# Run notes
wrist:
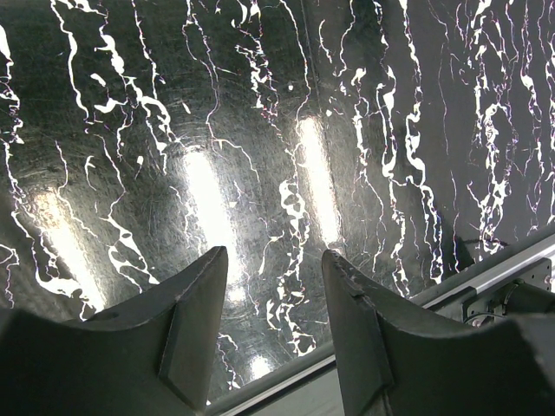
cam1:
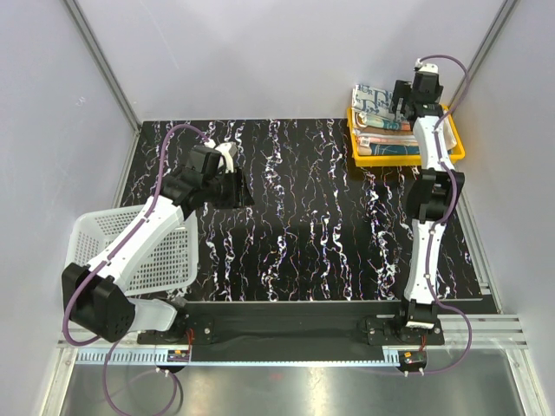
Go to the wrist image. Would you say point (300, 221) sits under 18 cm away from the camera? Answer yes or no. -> No
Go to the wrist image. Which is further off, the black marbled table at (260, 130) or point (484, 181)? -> Point (484, 181)
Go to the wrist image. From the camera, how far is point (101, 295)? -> About 29.0 cm
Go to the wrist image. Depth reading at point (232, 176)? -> About 31.9 cm
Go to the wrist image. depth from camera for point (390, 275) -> About 42.4 cm
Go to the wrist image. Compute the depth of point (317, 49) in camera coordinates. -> About 33.1 cm
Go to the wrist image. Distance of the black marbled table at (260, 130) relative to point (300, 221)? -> About 10.3 cm
